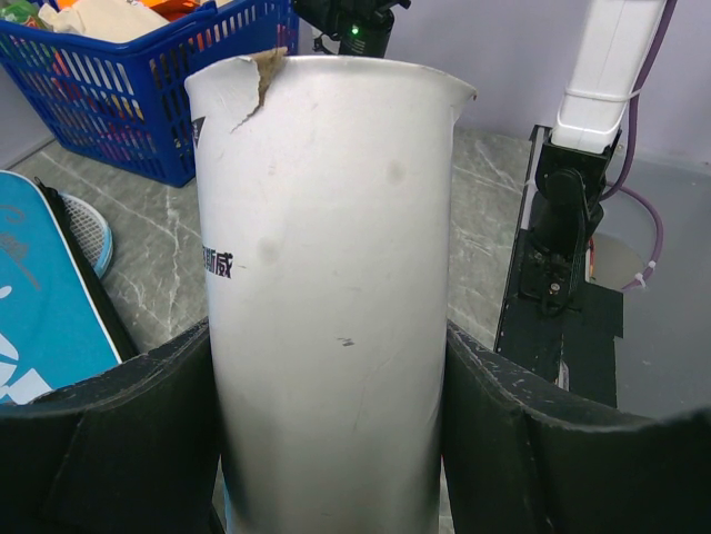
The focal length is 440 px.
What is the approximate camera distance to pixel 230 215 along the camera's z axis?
8.9 centimetres

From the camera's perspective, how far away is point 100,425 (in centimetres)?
6.5

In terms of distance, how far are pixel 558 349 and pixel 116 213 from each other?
56.1 cm

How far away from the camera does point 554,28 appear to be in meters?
0.622

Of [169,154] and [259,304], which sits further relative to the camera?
[169,154]

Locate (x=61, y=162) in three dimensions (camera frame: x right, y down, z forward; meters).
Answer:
(-0.435, -0.159, 0.639)

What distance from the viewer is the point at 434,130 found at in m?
0.090

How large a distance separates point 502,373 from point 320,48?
24.80 inches

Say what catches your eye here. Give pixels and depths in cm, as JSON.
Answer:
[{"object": "basket", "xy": [123, 94], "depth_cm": 48.8}, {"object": "tube", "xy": [334, 256], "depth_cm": 8.5}]

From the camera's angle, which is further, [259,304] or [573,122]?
[573,122]

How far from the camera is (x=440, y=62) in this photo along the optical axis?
0.710 meters

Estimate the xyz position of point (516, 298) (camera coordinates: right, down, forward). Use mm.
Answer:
(181, 32, 486)

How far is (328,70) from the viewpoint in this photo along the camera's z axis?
77 mm

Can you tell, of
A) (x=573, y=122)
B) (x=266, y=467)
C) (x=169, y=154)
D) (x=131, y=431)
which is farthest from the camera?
(x=169, y=154)

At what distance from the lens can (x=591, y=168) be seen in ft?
1.372

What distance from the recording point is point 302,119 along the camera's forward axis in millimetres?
80

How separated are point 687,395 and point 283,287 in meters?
0.479

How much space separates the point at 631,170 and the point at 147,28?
68.9cm
